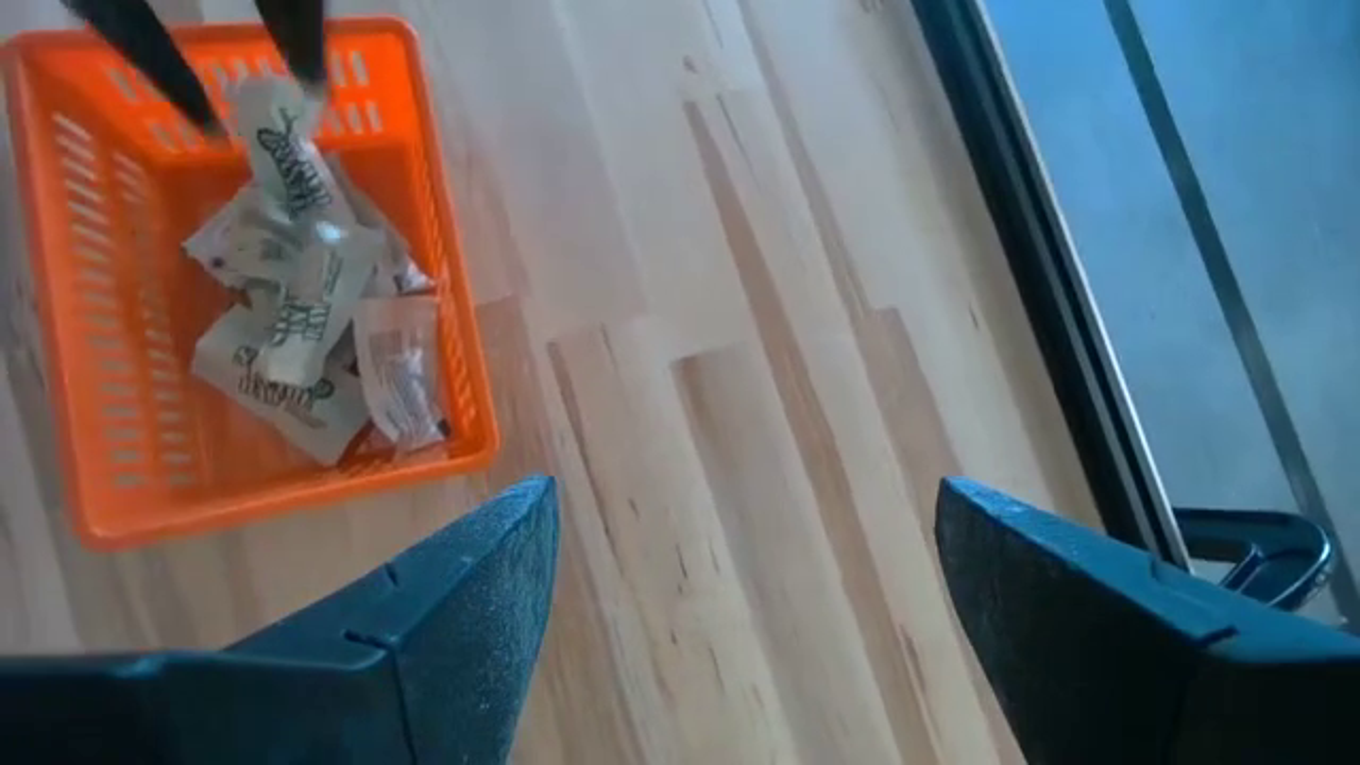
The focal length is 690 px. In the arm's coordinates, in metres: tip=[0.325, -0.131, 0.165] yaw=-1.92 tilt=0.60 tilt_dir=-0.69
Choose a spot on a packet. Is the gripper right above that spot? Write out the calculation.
Packet: at (394, 319)
Where the gripper would land: (618, 516)
Offset right in the picture ~ -0.086 m
Offset up in the picture ~ 0.070 m
Picture right, in the arm's axes = (cos(yaw), sin(yaw)) = (cos(-1.92), sin(-1.92)) = (-0.342, -0.940)
Picture up, in the arm's axes = (-sin(yaw), cos(yaw)) = (0.940, -0.342)
Move = offset right * picture right + offset up * picture up = -0.086 * (-0.342, -0.940) + 0.070 * (0.940, -0.342) = (0.095, 0.057) m
Target = tip + move = (0.325, -0.131) + (0.095, 0.057) = (0.420, -0.074) m
Length of the move = sqrt(0.095**2 + 0.057**2) = 0.111 m
Lined up (within 0.02 m)? 0.111 >= 0.02, so no
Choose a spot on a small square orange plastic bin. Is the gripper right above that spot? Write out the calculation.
Small square orange plastic bin: at (181, 468)
Where the gripper would land: (618, 516)
Offset right in the picture ~ -0.151 m
Offset up in the picture ~ 0.014 m
Picture right, in the arm's axes = (cos(yaw), sin(yaw)) = (cos(-1.92), sin(-1.92)) = (-0.342, -0.940)
Picture up, in the arm's axes = (-sin(yaw), cos(yaw)) = (0.940, -0.342)
Move = offset right * picture right + offset up * picture up = -0.151 * (-0.342, -0.940) + 0.014 * (0.940, -0.342) = (0.065, 0.137) m
Target = tip + move = (0.325, -0.131) + (0.065, 0.137) = (0.390, 0.006) m
Length of the move = sqrt(0.065**2 + 0.137**2) = 0.152 m
Lined up (within 0.02 m)? 0.152 >= 0.02, so no
